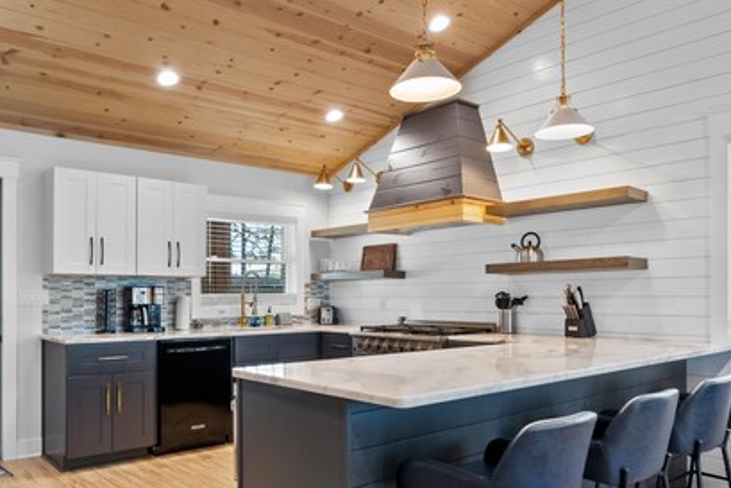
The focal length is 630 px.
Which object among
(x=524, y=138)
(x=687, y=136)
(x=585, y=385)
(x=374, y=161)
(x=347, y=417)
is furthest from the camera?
(x=374, y=161)

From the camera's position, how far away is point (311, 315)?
652 cm

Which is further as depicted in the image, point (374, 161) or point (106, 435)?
point (374, 161)

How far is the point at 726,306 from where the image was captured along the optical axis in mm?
3915

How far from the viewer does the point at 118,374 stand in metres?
4.40

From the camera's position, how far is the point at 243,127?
547 centimetres

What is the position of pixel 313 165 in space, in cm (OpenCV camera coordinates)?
(-55, -80, 651)

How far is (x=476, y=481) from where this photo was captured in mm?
1838

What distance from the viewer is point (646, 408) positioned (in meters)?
2.27

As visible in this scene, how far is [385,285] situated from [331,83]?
195 centimetres

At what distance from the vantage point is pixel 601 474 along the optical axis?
227 cm

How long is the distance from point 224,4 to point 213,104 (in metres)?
1.13

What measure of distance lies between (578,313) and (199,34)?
3144mm

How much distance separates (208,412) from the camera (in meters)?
4.87

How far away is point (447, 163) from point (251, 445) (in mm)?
2749

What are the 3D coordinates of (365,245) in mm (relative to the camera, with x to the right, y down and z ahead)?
(-12, 27, 6289)

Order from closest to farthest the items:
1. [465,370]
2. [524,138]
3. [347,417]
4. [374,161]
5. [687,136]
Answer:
[347,417] < [465,370] < [687,136] < [524,138] < [374,161]

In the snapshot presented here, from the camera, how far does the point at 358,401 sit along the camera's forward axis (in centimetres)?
196

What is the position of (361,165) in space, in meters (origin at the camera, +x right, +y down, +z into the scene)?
(-0.05, -0.76, 6.25)

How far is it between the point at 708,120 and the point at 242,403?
10.9ft

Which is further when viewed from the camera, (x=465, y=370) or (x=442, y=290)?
(x=442, y=290)

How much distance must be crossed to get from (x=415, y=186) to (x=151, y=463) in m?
2.83

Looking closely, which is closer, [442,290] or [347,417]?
[347,417]
